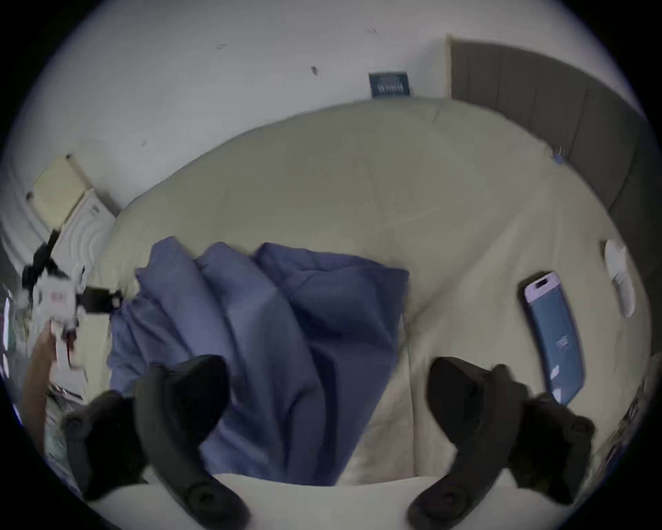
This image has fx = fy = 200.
Can you tell if the surface at <182, 171> is more than 29 centimeters away from the camera?
[A] Yes [B] No
-> A
What depth does the camera see the surface at <392, 246> at?
[A] 4.6 centimeters [B] 9.3 centimeters [C] 18.7 centimeters
-> C
Can you measure the surface at <392, 246> to the surface at <330, 250>?
[A] 3.4 centimeters [B] 1.8 centimeters [C] 6.3 centimeters [D] 11.9 centimeters
-> C
So how far away from us is the surface at <398, 252> in this picture?
[A] 18.3 centimeters [B] 9.5 centimeters
-> A
